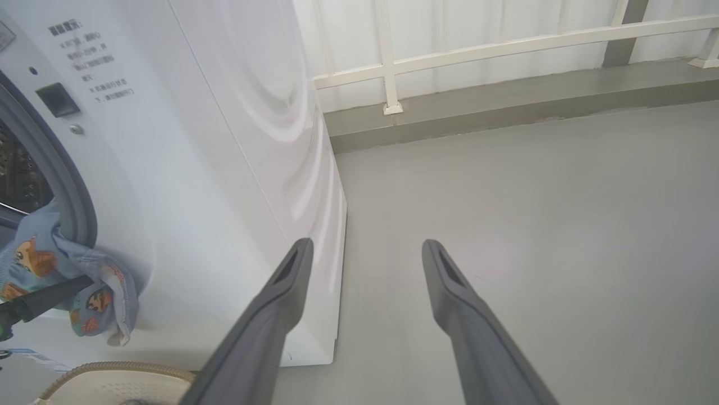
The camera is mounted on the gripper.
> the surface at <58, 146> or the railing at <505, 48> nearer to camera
surface at <58, 146>
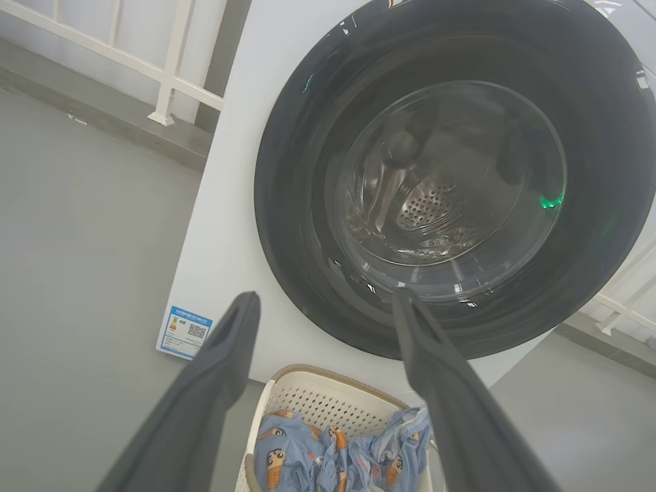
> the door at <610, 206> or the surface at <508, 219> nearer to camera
door at <610, 206>
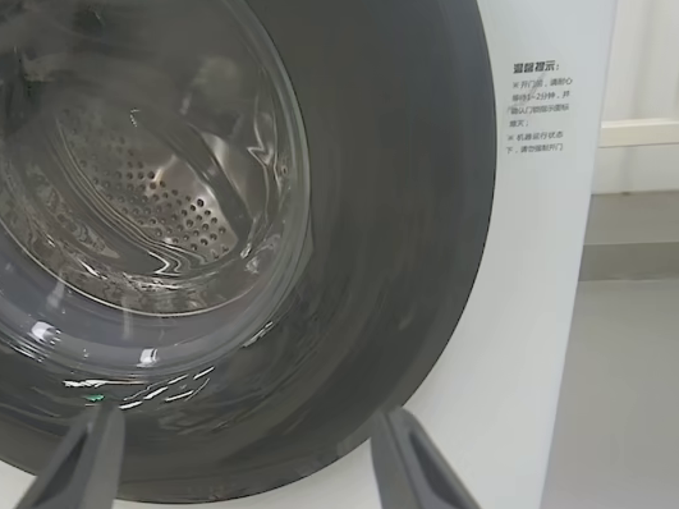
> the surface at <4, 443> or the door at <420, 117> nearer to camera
door at <420, 117>
